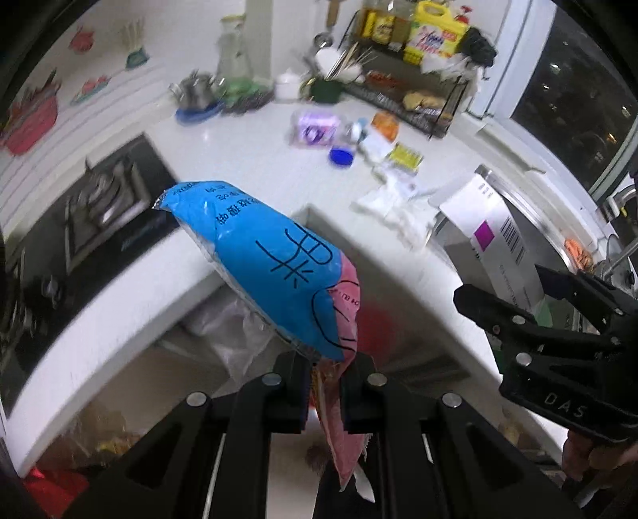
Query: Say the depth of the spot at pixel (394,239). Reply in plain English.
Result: Somewhere near 330 mm.
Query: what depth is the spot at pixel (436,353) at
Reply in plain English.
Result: 346 mm, roughly.
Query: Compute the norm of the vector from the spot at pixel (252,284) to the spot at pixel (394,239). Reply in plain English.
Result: Roughly 285 mm.
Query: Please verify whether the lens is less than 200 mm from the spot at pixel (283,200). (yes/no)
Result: No.
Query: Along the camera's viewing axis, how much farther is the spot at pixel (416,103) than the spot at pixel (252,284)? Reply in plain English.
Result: It's 396 mm farther away.
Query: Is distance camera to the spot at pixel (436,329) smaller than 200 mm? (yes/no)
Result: No.
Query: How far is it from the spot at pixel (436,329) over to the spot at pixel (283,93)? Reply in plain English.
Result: approx 610 mm
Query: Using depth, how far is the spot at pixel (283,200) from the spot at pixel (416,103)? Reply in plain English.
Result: It comes to 445 mm.
